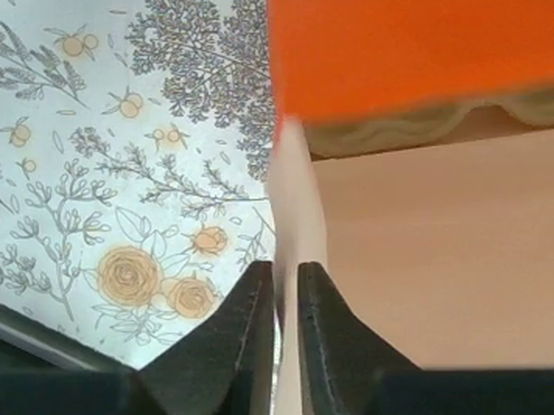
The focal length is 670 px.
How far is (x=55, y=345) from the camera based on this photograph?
0.43 metres

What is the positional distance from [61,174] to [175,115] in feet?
0.26

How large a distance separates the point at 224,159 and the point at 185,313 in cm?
10.2

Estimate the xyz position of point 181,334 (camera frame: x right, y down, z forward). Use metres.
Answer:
(-0.060, 0.081, 0.430)

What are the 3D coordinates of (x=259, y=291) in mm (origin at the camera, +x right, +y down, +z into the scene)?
(-3, 15, 121)

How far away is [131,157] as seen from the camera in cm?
40.3

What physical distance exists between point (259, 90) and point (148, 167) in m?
0.08

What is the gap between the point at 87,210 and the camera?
0.41 metres

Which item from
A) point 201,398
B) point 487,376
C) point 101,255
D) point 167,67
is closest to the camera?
point 487,376

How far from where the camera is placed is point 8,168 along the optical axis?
0.41 metres

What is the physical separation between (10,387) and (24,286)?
1.367ft

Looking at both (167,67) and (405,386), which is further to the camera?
(167,67)

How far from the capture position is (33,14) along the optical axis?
38.4 centimetres

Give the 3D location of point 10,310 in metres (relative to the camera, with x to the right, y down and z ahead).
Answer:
(-0.168, 0.064, 0.429)

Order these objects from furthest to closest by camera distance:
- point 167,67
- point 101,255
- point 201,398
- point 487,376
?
point 101,255 → point 167,67 → point 201,398 → point 487,376

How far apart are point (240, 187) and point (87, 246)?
0.10 meters

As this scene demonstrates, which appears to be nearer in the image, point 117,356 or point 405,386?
point 405,386

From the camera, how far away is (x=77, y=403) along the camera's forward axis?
3.9 cm

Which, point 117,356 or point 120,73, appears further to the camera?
point 117,356

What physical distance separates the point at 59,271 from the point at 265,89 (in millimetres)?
170

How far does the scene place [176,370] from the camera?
0.278 ft

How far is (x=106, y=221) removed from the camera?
1.354 ft

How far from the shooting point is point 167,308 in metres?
0.43
